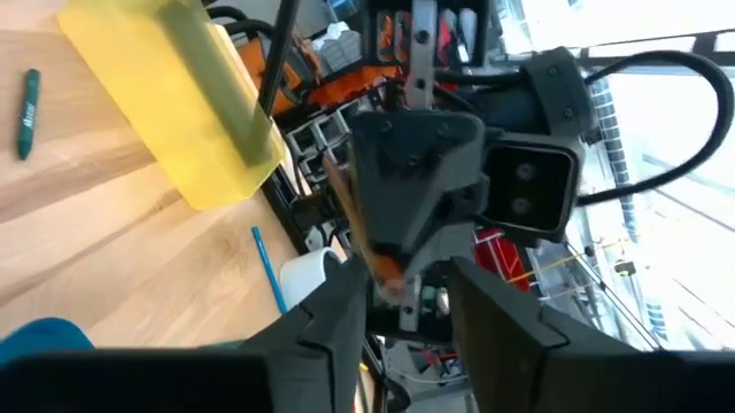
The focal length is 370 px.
- point <208, 78> depth (cm): 53
- point <698, 221> distance from viewpoint (cm): 371
- point <713, 22> distance to camera (cm): 282
- range to point <111, 335> (cm): 29
- true distance point <698, 221> to point <534, 170> (cm): 478
